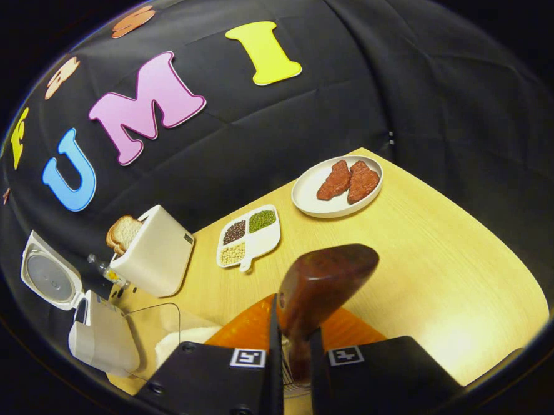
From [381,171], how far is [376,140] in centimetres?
42.3

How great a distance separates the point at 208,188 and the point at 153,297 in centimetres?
41.8

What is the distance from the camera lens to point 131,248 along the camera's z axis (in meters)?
0.329

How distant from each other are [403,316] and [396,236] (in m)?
0.131

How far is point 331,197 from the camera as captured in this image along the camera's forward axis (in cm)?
38.0

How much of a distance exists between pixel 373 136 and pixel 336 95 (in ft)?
0.738

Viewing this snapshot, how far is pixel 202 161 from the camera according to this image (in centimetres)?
56.7

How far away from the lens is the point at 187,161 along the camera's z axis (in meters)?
0.557

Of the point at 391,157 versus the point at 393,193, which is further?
the point at 391,157

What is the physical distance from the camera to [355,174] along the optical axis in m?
0.375

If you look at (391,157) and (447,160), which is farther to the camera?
(391,157)

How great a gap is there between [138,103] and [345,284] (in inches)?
27.50

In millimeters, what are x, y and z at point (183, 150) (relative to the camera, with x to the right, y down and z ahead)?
(-283, -193, 537)

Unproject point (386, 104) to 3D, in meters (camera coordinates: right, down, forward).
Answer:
(0.388, -0.425, 0.552)

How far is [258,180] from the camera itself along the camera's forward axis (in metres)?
0.636

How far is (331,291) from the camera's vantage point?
0.062 m

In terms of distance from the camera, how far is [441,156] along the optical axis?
484mm

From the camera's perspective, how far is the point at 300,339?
0.274 ft

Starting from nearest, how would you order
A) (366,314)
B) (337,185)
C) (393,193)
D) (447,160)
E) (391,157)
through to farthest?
1. (366,314)
2. (393,193)
3. (337,185)
4. (447,160)
5. (391,157)

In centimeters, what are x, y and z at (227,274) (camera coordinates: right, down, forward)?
(-10.0, 15.0, 36.7)

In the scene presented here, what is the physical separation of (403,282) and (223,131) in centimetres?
58.5

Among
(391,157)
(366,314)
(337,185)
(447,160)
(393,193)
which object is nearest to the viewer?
(366,314)

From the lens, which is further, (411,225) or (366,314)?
(411,225)
